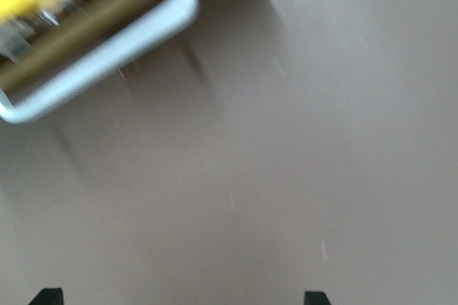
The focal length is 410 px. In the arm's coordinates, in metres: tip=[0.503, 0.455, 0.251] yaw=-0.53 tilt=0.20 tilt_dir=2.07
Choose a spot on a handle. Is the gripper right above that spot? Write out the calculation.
Handle: at (96, 56)
Going straight down, the gripper lands at: (245, 207)
Offset right in the picture ≈ -0.100 m
Offset up in the picture ≈ 0.131 m
Picture right, in the arm's axes = (cos(yaw), sin(yaw)) = (cos(-0.53), sin(-0.53)) = (0.863, -0.506)
Picture up, in the arm's axes = (-sin(yaw), cos(yaw)) = (0.506, 0.863)
Move = offset right × picture right + offset up × picture up = -0.100 × (0.863, -0.506) + 0.131 × (0.506, 0.863) = (-0.020, 0.164) m
Target = tip + move = (0.503, 0.455) + (-0.020, 0.164) = (0.483, 0.619) m
Distance to move = √((-0.020)² + 0.164²) = 0.165 m
Lined up (within 0.02 m)? 0.165 ≥ 0.02, so no
